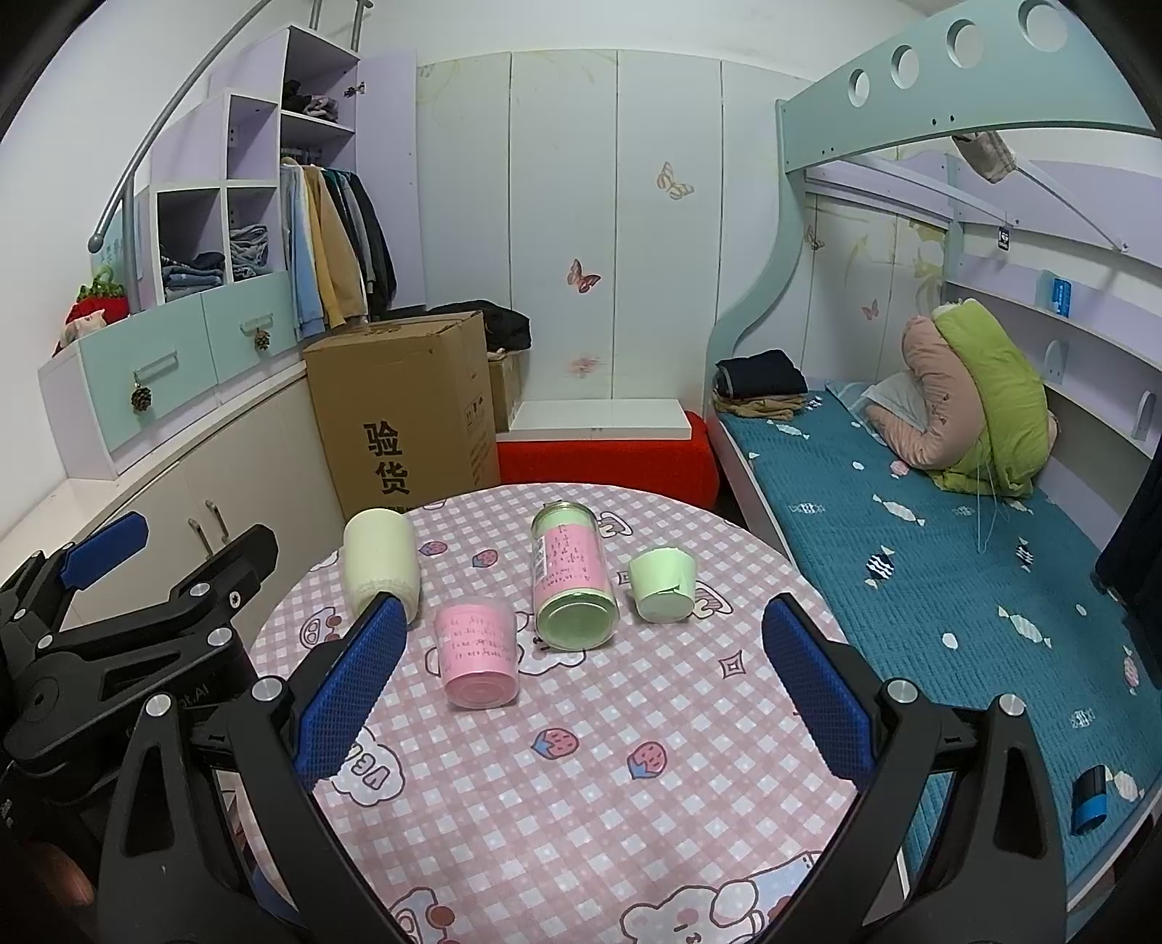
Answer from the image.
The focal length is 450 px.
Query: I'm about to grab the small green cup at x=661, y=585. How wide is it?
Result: about 0.056m
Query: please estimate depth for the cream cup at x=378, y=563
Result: about 0.357m
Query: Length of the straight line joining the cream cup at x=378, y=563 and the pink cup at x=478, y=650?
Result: about 0.131m
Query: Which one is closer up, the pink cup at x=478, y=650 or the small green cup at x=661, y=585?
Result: the pink cup
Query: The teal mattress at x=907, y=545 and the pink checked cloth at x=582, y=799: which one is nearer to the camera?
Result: the pink checked cloth
